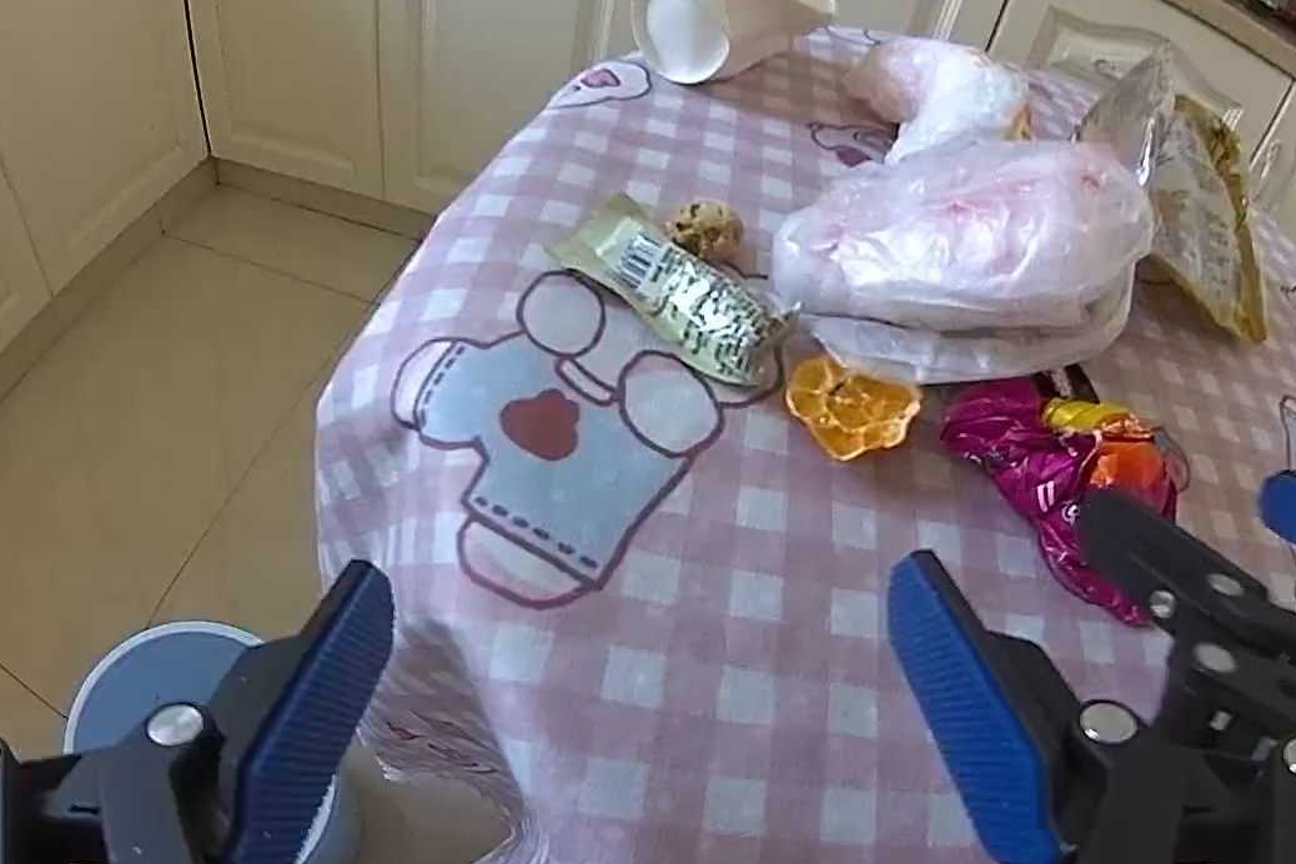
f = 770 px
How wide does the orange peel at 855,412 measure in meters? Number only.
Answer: 0.035
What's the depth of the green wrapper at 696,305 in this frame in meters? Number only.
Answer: 0.224
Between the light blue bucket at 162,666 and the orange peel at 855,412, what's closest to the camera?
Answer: orange peel
